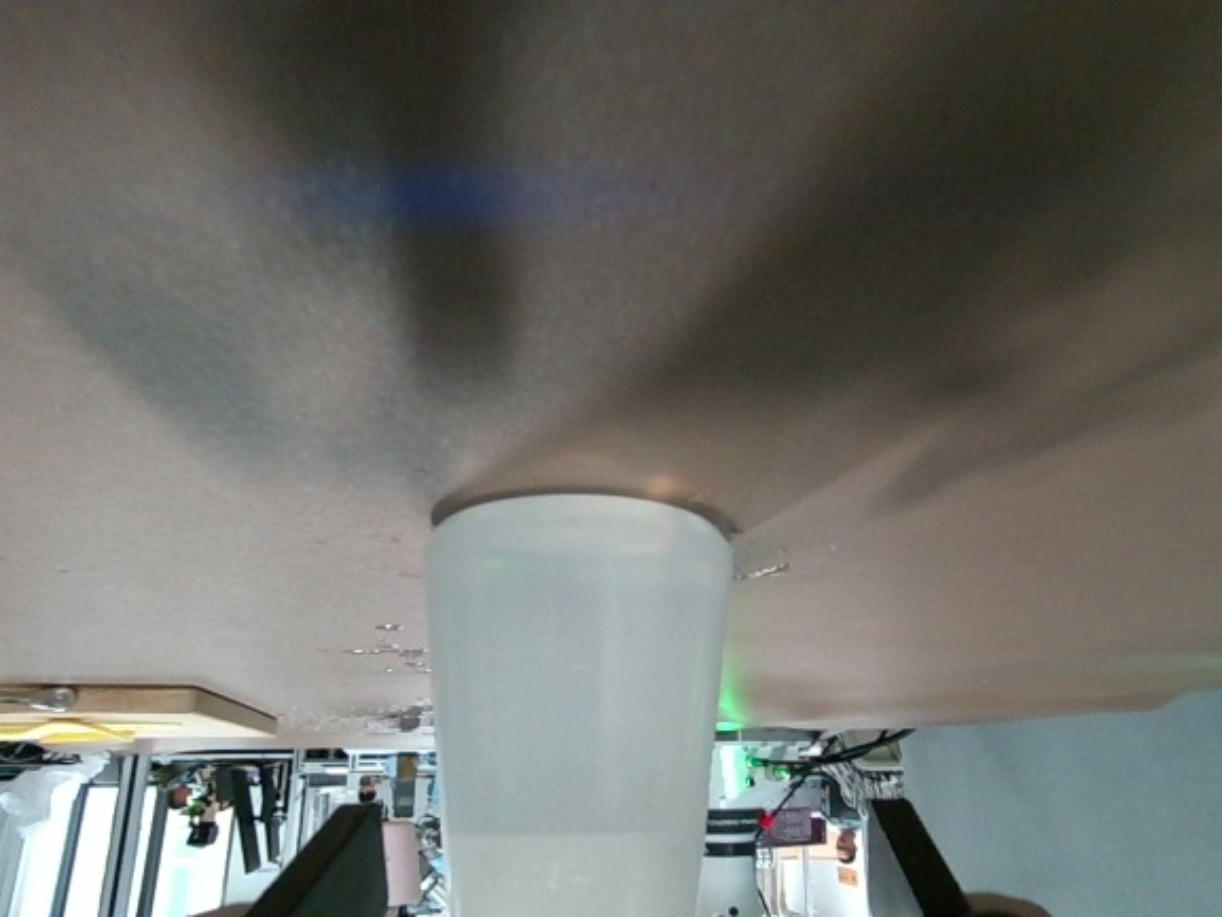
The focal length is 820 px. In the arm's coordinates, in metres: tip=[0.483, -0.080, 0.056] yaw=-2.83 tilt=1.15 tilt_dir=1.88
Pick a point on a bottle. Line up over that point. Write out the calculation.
Bottle: at (577, 740)
Going straight down, the gripper lands at: (628, 810)
Error right in the image: about -0.010 m
Error up in the image: about 0.012 m
Image right, in the arm's axes = (cos(yaw), sin(yaw)) = (cos(-2.83), sin(-2.83)) = (-0.952, -0.307)
Image up, in the arm's axes = (-sin(yaw), cos(yaw)) = (0.307, -0.952)
Move = error right * image right + error up * image up = -0.010 * (-0.952, -0.307) + 0.012 * (0.307, -0.952) = (0.013, -0.008) m
New position = tip + move = (0.483, -0.080) + (0.013, -0.008) = (0.496, -0.088) m
Distance to move = sqrt(0.013^2 + (-0.008)^2) = 0.015 m
Lined up before the move (within 0.02 m)? 0.015 < 0.02, so yes
